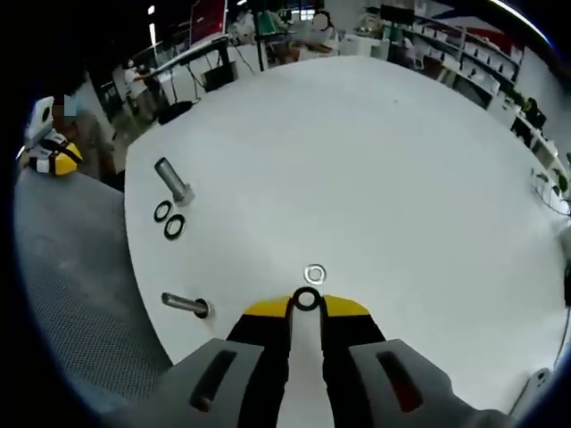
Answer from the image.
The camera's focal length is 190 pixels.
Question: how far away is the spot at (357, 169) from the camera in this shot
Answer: About 233 mm.

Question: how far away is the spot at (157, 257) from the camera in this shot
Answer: About 182 mm.

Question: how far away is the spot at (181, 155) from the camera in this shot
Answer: About 286 mm.

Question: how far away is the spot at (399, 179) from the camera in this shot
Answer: About 221 mm.

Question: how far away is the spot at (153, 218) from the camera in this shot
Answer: About 214 mm.

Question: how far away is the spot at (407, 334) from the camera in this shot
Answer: About 124 mm.

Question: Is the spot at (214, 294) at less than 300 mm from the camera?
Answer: Yep

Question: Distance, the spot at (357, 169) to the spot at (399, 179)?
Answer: I'd say 59 mm.

